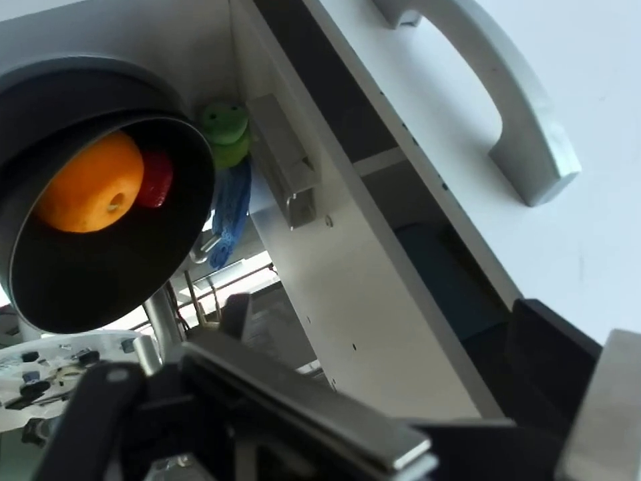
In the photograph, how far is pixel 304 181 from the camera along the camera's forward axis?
267 mm

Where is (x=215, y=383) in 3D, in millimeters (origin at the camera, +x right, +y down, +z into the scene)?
(-22, 30, 100)

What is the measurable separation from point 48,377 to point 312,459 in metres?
2.126

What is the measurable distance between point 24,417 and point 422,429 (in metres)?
2.329

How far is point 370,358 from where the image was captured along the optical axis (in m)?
0.306

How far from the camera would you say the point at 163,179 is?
0.358m

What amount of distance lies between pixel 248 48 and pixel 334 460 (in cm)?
28.0

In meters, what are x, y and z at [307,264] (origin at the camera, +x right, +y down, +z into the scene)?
(-0.010, 0.018, 0.370)

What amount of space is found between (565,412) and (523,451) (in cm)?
6.3

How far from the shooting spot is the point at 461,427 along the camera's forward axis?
93mm

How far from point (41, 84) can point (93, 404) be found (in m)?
0.259

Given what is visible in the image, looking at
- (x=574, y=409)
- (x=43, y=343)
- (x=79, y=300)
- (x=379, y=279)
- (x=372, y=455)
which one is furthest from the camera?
(x=43, y=343)

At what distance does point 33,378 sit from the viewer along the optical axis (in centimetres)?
182.2

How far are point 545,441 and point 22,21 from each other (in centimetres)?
30.7

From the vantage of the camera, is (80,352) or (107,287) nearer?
(107,287)

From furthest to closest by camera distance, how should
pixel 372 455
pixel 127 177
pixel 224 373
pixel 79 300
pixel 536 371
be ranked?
pixel 79 300 > pixel 127 177 > pixel 536 371 > pixel 224 373 > pixel 372 455

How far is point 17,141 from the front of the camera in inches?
10.15

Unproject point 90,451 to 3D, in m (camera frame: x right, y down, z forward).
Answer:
(-0.036, 0.033, 0.075)

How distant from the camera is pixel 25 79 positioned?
0.930ft

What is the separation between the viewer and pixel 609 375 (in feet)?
0.341

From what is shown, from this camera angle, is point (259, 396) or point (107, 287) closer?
point (259, 396)

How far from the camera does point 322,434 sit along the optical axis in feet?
0.257
